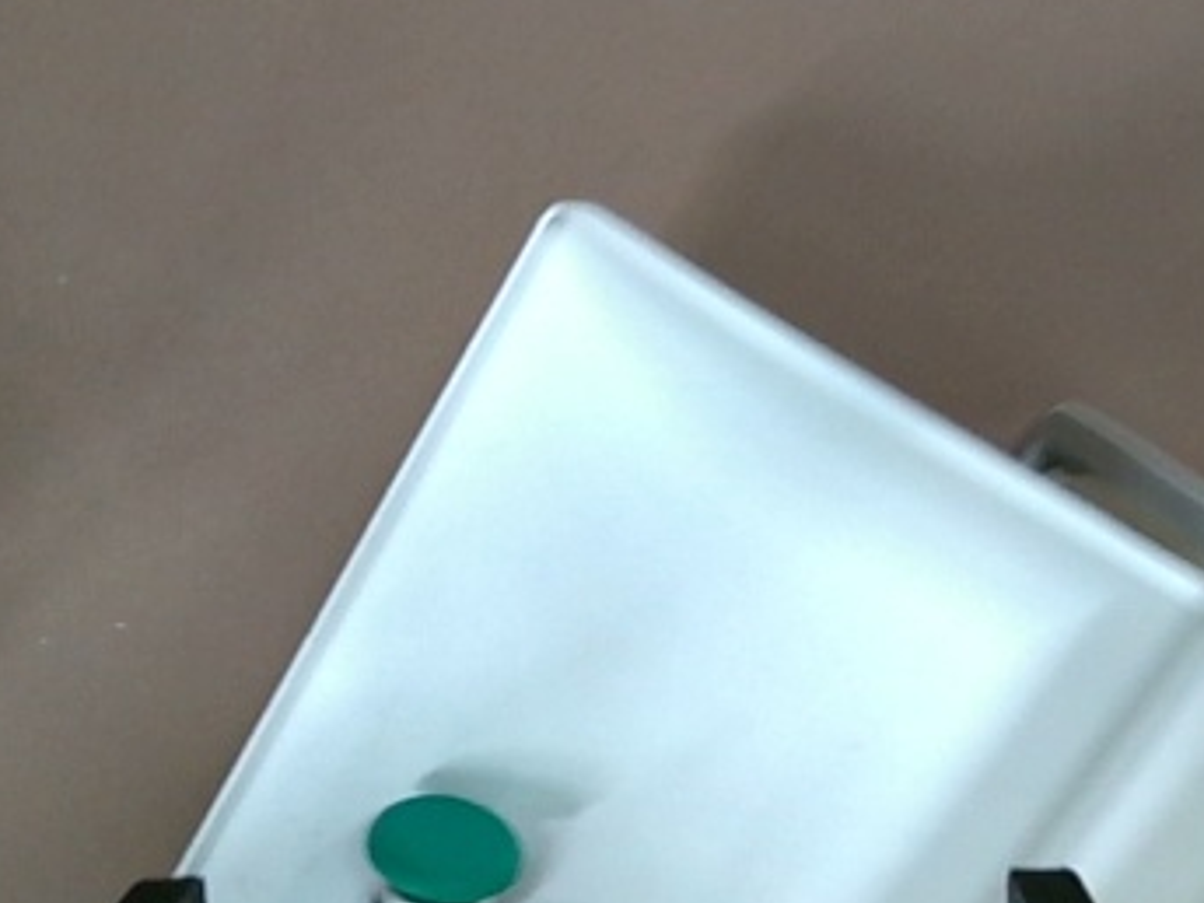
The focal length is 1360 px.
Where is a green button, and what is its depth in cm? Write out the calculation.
Pixel: (446, 852)
Endpoints: (369, 852), (519, 852)
Size in the image = 519 − 369 = 150 px
Real size ≈ 3.5 cm
Depth = focal length × real size ÷ size in the image = 1360 × 3.5 ÷ 150 = 31.7 cm
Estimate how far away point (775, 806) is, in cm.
34.4
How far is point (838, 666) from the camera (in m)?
0.336
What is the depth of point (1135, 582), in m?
0.323
